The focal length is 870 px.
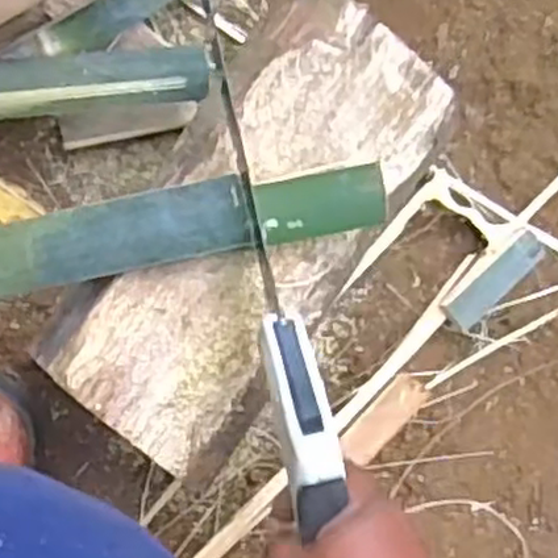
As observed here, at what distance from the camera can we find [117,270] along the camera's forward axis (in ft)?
1.467

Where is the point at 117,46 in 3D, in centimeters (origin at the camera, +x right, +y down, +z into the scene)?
(-10.9, -15.7, 57.6)

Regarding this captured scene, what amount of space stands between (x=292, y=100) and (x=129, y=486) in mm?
281

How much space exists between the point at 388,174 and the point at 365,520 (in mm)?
192

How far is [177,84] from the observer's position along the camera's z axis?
1.819 feet

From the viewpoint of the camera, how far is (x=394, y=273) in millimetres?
629

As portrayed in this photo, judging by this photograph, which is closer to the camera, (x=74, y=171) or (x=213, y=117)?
(x=213, y=117)

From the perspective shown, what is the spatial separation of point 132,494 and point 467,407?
0.790 feet

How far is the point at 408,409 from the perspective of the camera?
610 mm

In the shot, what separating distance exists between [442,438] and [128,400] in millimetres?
261

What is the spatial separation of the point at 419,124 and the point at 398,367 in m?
0.187

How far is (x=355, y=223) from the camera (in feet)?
1.519

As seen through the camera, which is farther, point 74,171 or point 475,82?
point 475,82

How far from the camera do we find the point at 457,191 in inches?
24.50

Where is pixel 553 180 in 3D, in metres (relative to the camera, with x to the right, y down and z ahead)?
(0.193, -0.070, 0.646)

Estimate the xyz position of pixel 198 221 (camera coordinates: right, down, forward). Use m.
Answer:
(-0.042, -0.029, 0.444)

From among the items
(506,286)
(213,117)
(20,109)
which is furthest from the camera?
(506,286)

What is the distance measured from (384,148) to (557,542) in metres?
0.325

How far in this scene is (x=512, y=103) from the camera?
65.0cm

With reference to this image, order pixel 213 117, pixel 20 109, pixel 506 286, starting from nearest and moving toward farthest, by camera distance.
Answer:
pixel 213 117
pixel 20 109
pixel 506 286

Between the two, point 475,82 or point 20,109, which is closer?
point 20,109

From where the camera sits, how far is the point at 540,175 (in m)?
0.646

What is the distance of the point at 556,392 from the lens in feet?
2.113
